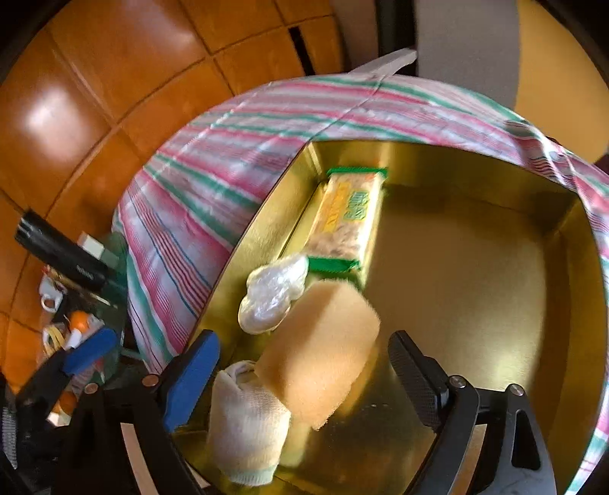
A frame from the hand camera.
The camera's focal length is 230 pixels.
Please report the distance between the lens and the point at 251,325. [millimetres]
Depth: 137 mm.
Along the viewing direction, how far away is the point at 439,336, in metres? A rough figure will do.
I'd say 0.13 m.
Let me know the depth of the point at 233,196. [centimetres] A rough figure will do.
Roughly 27 cm.
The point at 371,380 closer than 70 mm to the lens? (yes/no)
no
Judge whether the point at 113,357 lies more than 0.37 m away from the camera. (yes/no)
no
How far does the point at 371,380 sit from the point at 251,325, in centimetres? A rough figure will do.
Close to 9 cm.
